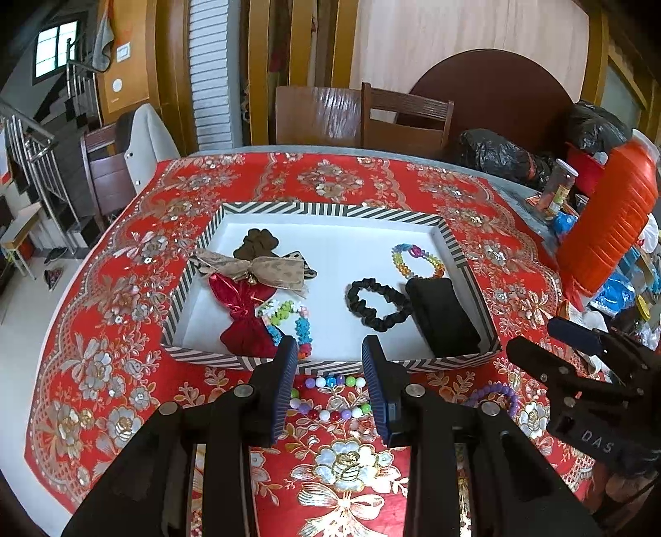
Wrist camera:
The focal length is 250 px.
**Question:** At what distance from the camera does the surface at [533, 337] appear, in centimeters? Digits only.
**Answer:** 25.8

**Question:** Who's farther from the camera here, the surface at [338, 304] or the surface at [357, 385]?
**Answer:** surface at [338, 304]

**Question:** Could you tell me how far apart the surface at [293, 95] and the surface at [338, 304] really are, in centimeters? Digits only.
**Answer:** 95.3

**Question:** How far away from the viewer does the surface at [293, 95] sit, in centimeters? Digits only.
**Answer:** 82.3

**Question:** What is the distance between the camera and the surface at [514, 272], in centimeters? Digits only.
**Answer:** 33.9

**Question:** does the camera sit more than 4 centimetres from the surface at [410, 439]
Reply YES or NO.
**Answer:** YES.

